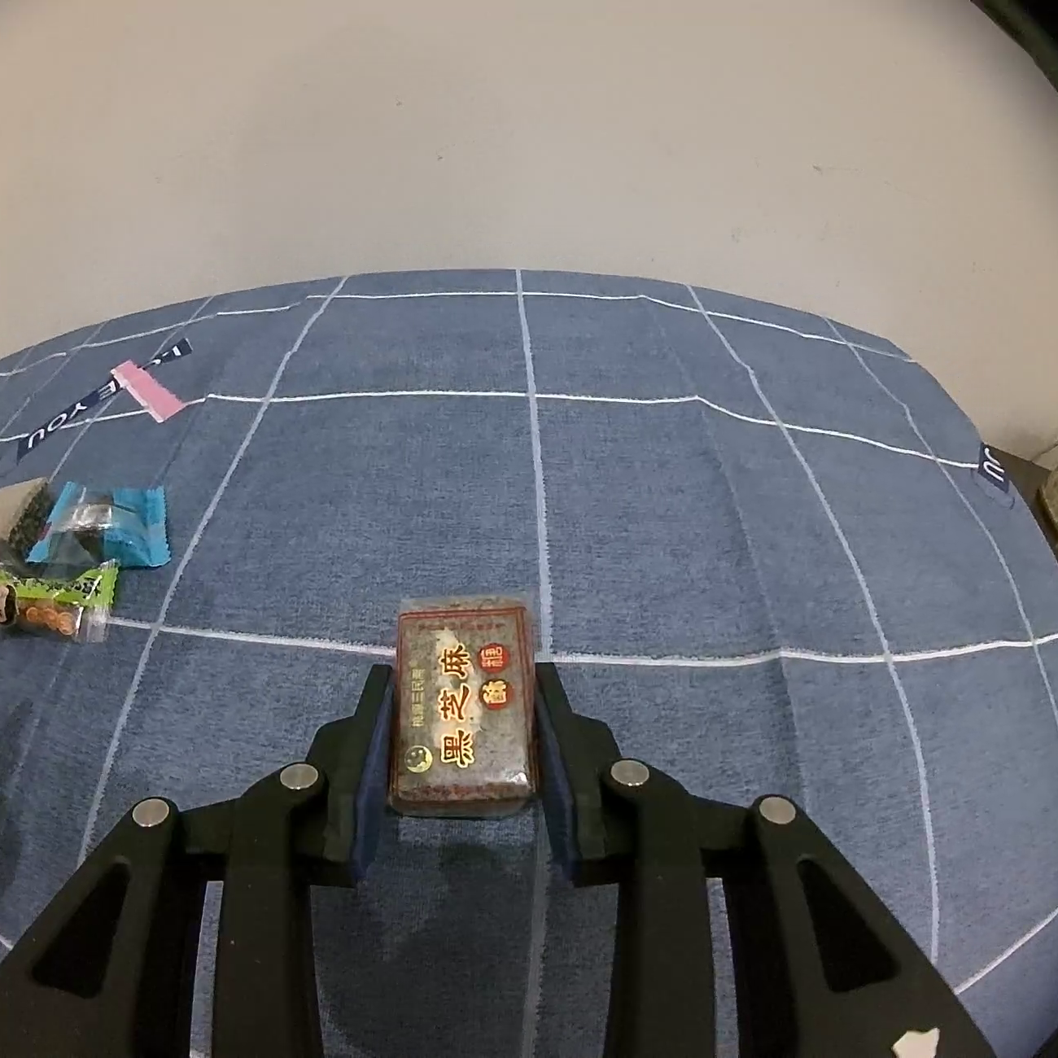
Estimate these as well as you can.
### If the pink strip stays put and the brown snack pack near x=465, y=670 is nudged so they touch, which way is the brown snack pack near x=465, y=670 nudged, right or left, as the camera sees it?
left

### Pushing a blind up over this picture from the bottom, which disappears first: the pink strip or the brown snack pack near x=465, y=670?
the brown snack pack

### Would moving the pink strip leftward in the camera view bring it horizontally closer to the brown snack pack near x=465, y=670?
no

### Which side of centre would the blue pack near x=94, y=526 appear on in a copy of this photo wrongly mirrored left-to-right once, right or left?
right

